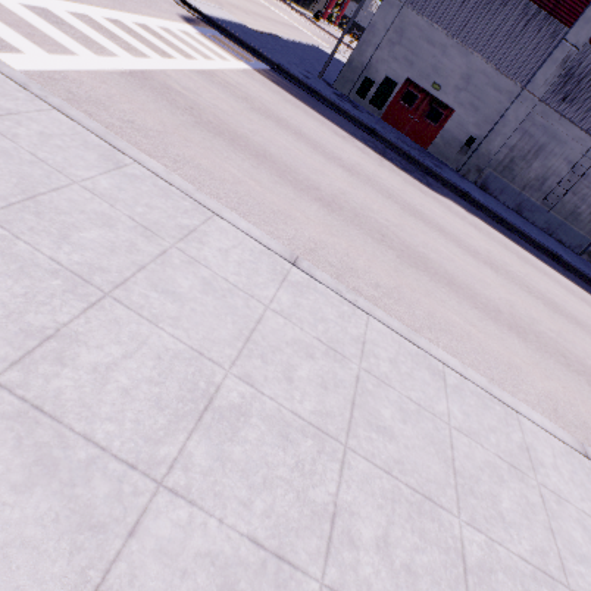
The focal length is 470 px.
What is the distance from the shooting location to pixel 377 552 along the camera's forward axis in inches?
143

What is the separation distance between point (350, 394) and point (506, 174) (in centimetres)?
2295

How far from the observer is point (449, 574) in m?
3.84

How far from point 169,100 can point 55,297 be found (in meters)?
7.14

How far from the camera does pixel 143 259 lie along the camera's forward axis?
4787 mm

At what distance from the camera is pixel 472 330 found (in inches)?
351

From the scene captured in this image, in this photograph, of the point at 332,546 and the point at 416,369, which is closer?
the point at 332,546

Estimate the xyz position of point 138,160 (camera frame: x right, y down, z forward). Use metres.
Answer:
(-2.09, -1.82, 6.27)

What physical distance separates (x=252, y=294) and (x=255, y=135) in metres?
6.77

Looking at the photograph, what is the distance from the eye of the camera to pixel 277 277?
5.94 metres

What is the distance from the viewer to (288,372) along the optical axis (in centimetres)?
466

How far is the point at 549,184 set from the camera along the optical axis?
23.7 meters

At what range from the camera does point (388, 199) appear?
1315cm

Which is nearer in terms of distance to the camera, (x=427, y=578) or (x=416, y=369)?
(x=427, y=578)

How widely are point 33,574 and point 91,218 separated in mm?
3323

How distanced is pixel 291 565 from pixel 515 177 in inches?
984

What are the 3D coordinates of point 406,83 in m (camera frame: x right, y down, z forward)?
(5.67, -10.86, 23.20)

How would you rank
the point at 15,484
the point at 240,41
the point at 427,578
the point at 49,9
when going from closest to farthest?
the point at 15,484 → the point at 427,578 → the point at 49,9 → the point at 240,41

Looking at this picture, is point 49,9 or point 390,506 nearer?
point 390,506

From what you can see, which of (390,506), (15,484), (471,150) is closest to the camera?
(15,484)

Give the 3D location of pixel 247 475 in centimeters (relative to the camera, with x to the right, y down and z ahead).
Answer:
(-34, 131, 354)

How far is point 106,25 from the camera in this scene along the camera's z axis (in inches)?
447

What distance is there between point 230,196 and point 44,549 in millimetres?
5910
